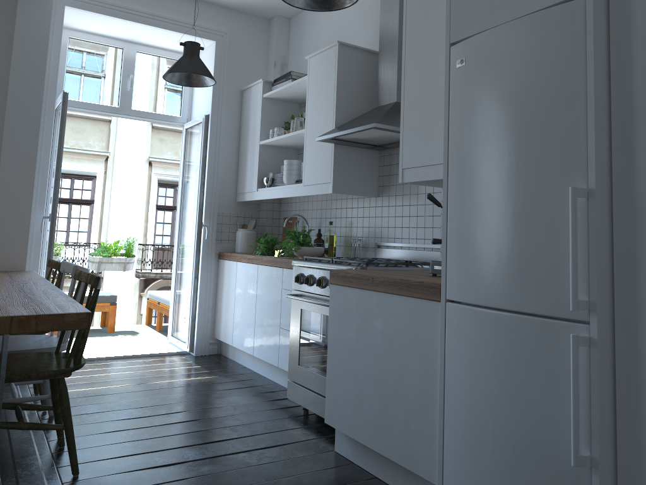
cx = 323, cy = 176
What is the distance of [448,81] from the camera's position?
7.18 feet

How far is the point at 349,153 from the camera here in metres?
3.77

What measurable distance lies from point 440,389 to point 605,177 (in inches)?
38.6

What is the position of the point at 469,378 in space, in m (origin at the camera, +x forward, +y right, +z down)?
(1.93, 0.51, 0.70)

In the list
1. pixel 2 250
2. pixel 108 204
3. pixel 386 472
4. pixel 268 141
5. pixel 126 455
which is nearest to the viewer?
pixel 386 472

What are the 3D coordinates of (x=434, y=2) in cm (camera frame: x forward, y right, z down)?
(278, 56, -87)

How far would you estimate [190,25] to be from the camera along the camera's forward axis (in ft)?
16.1

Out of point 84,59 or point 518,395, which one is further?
point 84,59

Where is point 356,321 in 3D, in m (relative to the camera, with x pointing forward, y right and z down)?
(2.56, 0.15, 0.67)

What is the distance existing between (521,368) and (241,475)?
135 centimetres

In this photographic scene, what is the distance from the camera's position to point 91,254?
228 inches

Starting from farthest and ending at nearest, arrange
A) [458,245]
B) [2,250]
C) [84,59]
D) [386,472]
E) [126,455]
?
[84,59] → [2,250] → [126,455] → [386,472] → [458,245]

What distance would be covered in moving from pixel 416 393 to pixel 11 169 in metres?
3.23

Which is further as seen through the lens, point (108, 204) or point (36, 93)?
point (108, 204)

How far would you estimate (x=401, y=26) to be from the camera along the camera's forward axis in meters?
3.56

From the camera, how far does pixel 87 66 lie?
88.5 feet

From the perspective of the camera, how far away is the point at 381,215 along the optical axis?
382cm

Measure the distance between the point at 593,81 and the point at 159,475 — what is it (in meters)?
2.27

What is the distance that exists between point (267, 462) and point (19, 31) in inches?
133

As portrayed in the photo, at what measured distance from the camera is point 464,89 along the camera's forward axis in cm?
209

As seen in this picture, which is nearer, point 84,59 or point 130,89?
point 130,89

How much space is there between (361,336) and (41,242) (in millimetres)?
2804

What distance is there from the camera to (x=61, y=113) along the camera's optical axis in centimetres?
421
